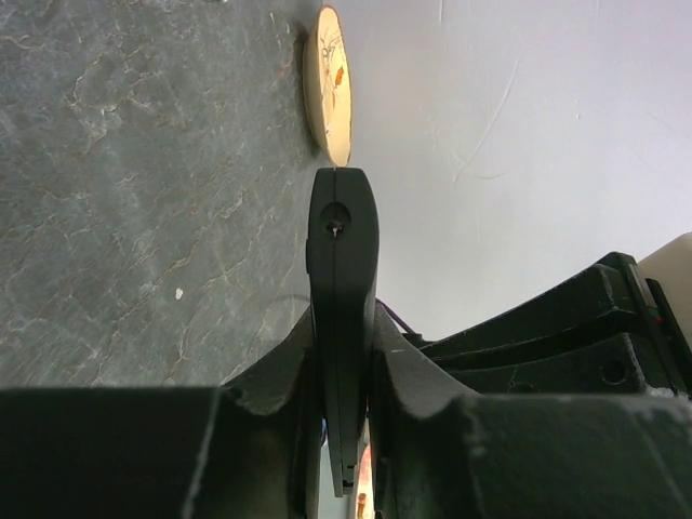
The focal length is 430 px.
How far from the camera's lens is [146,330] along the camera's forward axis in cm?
21.2

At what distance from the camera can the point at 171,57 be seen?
0.236m

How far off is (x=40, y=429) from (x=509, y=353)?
161mm

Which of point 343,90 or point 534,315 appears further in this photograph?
point 343,90

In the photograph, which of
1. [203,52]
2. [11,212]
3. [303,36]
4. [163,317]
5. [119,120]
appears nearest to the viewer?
[11,212]

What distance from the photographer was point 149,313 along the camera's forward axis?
215 millimetres

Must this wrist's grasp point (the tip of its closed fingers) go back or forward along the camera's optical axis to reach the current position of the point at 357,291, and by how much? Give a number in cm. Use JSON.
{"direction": "back", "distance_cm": 7.0}

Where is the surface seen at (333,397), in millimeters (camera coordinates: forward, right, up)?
(100, -5, -32)

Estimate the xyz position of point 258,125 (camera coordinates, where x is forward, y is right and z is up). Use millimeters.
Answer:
(359, -80, 114)

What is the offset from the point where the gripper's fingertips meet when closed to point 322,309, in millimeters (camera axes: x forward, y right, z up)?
(-68, -3, 10)

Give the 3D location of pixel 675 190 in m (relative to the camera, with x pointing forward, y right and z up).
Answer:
(0.653, 0.502, 0.108)

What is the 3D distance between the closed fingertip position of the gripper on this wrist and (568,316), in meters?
0.083

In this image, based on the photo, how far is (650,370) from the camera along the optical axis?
0.133 meters

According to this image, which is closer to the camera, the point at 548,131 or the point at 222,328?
the point at 222,328

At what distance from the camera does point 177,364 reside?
238mm

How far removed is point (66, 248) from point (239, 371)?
0.577ft

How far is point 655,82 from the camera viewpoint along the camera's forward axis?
23.64 inches

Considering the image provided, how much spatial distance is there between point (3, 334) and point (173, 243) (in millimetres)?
103

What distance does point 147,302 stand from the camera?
0.213 metres

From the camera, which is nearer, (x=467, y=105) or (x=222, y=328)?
(x=222, y=328)

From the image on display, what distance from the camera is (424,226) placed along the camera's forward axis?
2.399 feet

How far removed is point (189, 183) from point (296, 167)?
216 mm

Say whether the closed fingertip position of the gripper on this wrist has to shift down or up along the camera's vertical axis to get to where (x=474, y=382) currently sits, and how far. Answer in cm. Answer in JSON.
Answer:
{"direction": "down", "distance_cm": 2.9}

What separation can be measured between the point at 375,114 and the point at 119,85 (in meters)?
0.515

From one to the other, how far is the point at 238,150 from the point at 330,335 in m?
0.264

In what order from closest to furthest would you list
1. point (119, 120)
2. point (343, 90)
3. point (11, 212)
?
1. point (11, 212)
2. point (119, 120)
3. point (343, 90)

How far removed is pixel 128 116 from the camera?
200 mm
